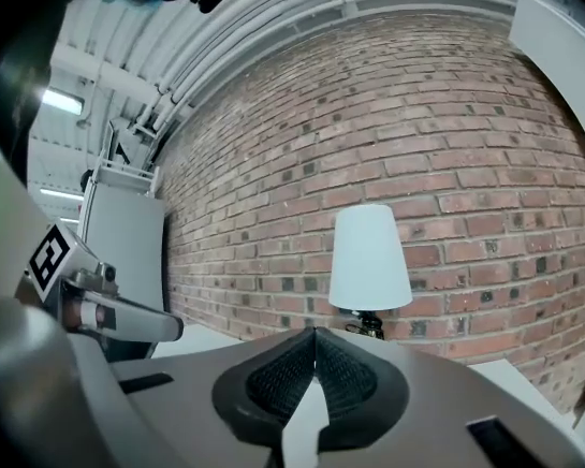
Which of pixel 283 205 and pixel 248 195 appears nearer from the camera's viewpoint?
pixel 283 205

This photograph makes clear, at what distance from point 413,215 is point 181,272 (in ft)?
3.803

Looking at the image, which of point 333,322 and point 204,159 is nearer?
point 333,322

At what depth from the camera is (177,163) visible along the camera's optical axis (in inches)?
49.62

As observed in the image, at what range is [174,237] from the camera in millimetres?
1022

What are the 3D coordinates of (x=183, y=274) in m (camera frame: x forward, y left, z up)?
(0.889, 0.669, -0.231)

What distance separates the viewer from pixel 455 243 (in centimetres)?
26.0

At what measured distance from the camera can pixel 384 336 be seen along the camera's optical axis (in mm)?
311

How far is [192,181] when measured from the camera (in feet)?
3.186

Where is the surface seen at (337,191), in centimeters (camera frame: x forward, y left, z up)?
(43.8, -12.4, 12.1)

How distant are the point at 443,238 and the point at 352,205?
9.52 inches

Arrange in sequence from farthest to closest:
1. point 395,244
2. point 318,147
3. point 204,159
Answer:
point 204,159 > point 318,147 > point 395,244

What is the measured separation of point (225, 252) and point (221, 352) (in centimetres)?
65.1

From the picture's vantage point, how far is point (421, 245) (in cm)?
30.4

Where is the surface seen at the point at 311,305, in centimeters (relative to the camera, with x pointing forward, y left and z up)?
(43.0, -5.2, -20.2)

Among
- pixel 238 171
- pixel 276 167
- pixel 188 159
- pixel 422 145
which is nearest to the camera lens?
pixel 422 145

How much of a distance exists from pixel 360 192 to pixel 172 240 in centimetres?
122.7

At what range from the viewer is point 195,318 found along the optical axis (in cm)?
76.8

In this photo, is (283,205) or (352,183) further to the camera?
(283,205)

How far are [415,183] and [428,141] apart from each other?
0.453 feet

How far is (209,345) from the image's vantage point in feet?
1.788

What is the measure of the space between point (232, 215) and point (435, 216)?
2.280 ft

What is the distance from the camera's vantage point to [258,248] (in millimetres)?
567
